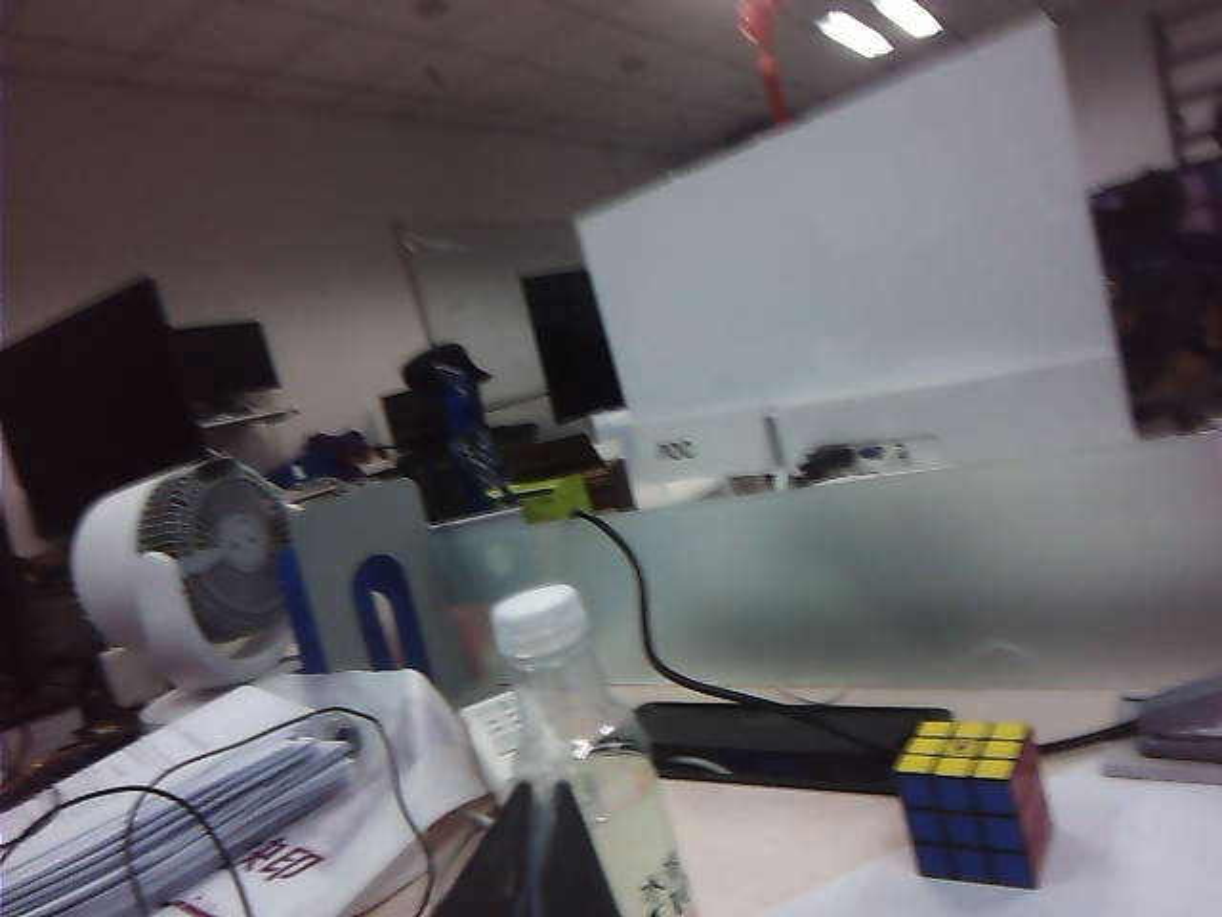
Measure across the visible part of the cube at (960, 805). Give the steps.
Physical size ≈ 7.5 cm
Endpoints: (902, 805), (1047, 805)
Apparent size = 1047 - 902 = 145 px
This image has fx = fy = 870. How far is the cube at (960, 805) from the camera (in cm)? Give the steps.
Depth = focal length × physical size / apparent size = 870 × 7.5 / 145 = 45.0 cm
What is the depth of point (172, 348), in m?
1.361
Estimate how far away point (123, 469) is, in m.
1.469
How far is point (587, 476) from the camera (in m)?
1.118
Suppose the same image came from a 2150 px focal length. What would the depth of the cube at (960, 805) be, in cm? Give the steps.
Depth = focal length × physical size / apparent size = 2150 × 7.5 / 145 = 111.2 cm
